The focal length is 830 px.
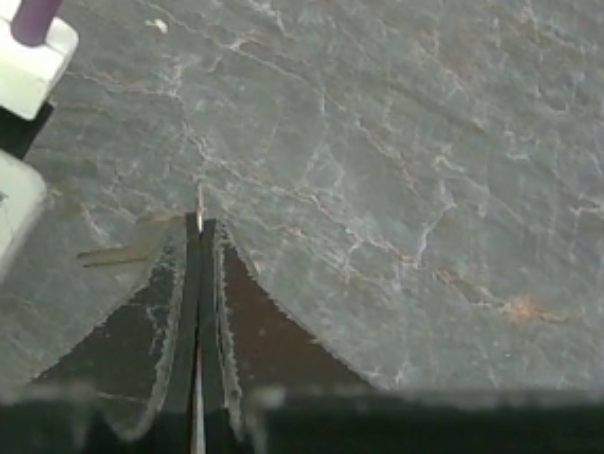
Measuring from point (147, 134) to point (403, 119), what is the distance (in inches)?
5.55

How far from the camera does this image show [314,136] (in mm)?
415

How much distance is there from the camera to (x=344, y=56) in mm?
437

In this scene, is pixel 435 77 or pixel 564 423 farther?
pixel 435 77

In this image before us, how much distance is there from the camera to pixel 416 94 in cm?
44.9

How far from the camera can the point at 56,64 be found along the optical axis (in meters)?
0.157

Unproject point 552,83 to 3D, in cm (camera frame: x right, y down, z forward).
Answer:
(14.5, -8.4, 49.5)

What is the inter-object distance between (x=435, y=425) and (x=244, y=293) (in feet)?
0.243

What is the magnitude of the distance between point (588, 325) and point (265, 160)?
0.629 ft

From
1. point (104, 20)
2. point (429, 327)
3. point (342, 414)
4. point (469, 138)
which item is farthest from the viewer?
point (469, 138)

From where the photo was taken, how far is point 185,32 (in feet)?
1.309

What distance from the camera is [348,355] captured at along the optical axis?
15.40 inches

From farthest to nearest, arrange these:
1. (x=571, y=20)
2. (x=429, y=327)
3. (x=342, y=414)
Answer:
(x=571, y=20)
(x=429, y=327)
(x=342, y=414)

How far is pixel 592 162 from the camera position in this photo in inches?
19.30

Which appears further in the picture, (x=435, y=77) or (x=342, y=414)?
(x=435, y=77)

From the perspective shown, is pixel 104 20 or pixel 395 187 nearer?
pixel 104 20

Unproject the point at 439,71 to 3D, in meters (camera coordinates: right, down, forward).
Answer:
(0.076, -0.087, 0.461)

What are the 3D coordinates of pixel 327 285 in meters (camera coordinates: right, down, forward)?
(0.011, 0.026, 0.396)

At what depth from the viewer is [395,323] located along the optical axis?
0.406 metres

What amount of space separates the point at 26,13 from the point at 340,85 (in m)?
0.294

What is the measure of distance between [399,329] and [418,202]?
6.7 cm

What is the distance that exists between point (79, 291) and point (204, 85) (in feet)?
0.386

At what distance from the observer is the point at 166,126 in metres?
0.382
